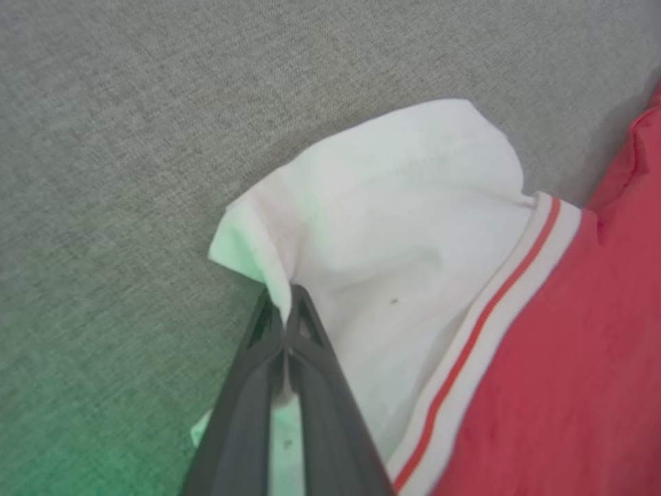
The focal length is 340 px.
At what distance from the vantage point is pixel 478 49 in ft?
0.53

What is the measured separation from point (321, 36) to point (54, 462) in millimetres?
164

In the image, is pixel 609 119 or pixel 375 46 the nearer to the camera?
pixel 375 46

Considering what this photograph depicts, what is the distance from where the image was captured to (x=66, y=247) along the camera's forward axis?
0.09 meters

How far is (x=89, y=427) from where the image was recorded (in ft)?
0.28

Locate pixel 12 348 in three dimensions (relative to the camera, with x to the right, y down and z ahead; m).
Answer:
(-0.084, 0.027, 0.079)

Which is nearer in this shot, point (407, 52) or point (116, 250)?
point (116, 250)

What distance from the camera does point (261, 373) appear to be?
69mm

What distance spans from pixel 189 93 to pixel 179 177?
0.096 feet

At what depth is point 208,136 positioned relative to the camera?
0.10m

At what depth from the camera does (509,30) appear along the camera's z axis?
0.17 m

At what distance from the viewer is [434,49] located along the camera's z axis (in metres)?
0.15

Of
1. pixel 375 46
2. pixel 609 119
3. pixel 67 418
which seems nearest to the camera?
pixel 67 418

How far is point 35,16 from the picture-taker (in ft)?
0.29

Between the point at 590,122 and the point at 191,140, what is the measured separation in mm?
204

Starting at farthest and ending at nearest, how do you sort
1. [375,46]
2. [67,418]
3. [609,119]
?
[609,119], [375,46], [67,418]

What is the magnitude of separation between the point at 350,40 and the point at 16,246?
13.6 centimetres

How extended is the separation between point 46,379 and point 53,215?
4.5 cm

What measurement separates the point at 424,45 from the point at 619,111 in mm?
136

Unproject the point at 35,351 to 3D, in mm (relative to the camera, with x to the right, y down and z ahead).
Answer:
(-79, 28, 81)

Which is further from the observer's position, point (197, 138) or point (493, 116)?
point (493, 116)

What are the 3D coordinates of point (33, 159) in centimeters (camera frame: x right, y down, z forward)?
(-8.5, -2.5, 8.4)

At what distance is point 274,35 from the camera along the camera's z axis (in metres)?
0.12
